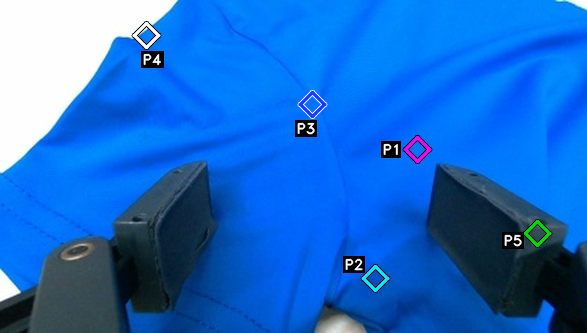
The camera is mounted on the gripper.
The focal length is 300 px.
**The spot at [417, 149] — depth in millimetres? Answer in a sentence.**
The scene depth at the spot at [417, 149] is 135 mm.

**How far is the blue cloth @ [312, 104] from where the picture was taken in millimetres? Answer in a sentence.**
The blue cloth @ [312, 104] appears at a camera distance of 138 mm.

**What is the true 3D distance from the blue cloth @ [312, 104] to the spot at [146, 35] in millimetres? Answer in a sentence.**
The 3D distance between the blue cloth @ [312, 104] and the spot at [146, 35] comes to 89 mm.

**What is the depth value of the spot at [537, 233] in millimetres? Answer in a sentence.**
Looking through the camera, the spot at [537, 233] is about 62 mm away.

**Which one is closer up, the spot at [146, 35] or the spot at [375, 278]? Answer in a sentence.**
Between the spot at [375, 278] and the spot at [146, 35], the nearer to the camera turns out to be the spot at [375, 278].

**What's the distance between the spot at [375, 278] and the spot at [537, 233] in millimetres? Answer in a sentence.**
The distance separating the spot at [375, 278] and the spot at [537, 233] is roughly 61 mm.

